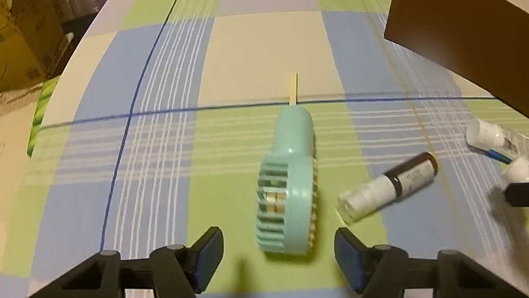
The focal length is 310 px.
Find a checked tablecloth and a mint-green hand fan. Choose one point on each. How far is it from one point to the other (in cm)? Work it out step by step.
Checked tablecloth: pixel (245, 33), depth ≈ 35.5 cm
Mint-green hand fan: pixel (289, 187), depth ≈ 16.7 cm
Offset across the image ≈ 17.6 cm
Depth offset = 35.5 − 16.7 = 18.8 cm
Straight-line distance = √(offset across the image² + depth offset²) = √(17.6² + 18.8²) = 25.8 cm
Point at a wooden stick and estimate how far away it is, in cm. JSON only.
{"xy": [292, 88], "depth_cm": 29.8}
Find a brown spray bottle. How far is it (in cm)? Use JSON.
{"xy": [388, 187], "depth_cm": 21.5}
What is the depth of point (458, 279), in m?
0.08
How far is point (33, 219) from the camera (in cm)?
21.3
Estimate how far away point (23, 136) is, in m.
0.61
